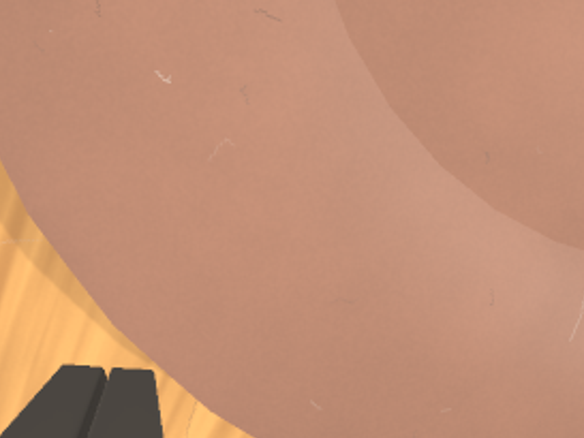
Query: Say the depth of the plate at pixel (x=548, y=11). I need it in metres.
Result: Roughly 0.126 m.
Query: Report the depth value at the surface at (x=394, y=105). I need it in metres.
Result: Roughly 0.132 m.
Query: the surface at (x=103, y=1) further than 0.2 m from cam
Yes or no?
Result: No.
Query: Could you work out the distance between the plate at pixel (x=548, y=11) and the surface at (x=345, y=355), in metres?
Result: Roughly 0.066 m.
Query: Is the surface at (x=73, y=180) nearer to the camera than the surface at (x=63, y=357), or the other way round?
Result: The surface at (x=73, y=180).
